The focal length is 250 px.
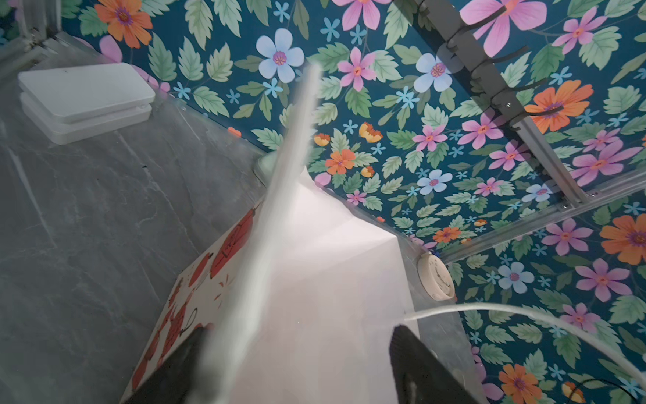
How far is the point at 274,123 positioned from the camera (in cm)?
54.8

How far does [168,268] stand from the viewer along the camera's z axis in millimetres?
323

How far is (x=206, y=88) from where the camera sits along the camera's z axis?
18.93 inches

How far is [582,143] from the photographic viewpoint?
2.002 ft

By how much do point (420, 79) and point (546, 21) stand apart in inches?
7.53

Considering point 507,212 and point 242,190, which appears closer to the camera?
point 242,190

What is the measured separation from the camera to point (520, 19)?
16.81 inches

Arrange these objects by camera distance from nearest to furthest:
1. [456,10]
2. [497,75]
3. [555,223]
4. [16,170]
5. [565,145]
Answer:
[16,170], [456,10], [497,75], [565,145], [555,223]

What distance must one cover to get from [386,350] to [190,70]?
53.0cm

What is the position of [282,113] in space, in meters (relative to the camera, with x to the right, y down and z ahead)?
(-0.092, -0.181, 0.533)

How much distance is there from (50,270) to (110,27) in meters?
0.392

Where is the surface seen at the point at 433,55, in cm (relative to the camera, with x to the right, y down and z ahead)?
(20.1, -25.1, 46.9)

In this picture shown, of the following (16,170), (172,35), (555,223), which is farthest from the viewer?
(555,223)

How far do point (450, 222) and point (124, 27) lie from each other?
36.68 inches

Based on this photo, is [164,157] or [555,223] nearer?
[164,157]

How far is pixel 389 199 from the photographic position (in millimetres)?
745

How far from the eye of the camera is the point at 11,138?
271mm

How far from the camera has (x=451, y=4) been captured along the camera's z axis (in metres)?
0.380

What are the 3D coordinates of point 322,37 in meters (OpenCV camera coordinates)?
(-0.003, -0.272, 0.436)

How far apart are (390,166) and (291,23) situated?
15.23 inches

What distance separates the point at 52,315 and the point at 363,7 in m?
0.560

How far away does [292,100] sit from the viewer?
20.21 inches
